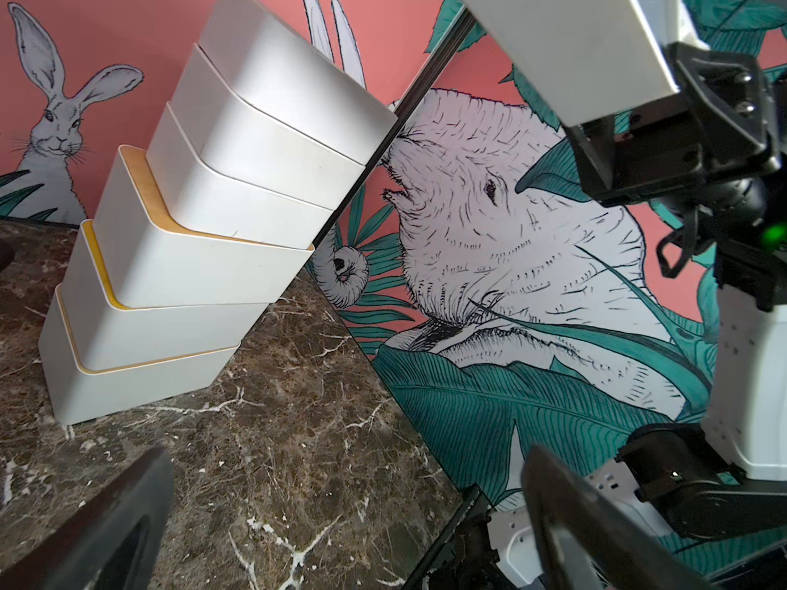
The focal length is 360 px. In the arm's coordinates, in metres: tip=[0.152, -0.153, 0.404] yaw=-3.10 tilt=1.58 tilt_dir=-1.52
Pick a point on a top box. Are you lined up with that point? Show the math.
Top box: pixel (279, 75)
Going straight down, the gripper lands: below the picture
Error right in the picture ≈ -0.091 m
Error up in the picture ≈ 0.248 m
Picture right, in the arm's axes = (cos(yaw), sin(yaw)) = (cos(-3.10), sin(-3.10)) = (-0.999, -0.042)
Picture up, in the arm's axes = (-sin(yaw), cos(yaw)) = (0.042, -0.999)
Move = error right × picture right + error up × picture up = -0.091 × (-0.999, -0.042) + 0.248 × (0.042, -0.999) = (0.101, -0.244) m
Goal = tip + move = (0.152, -0.153) + (0.101, -0.244) = (0.253, -0.397) m
Distance to move = √(0.101² + (-0.244)²) = 0.264 m
Lined up (within 0.02 m)? 0.264 ≥ 0.02, so no
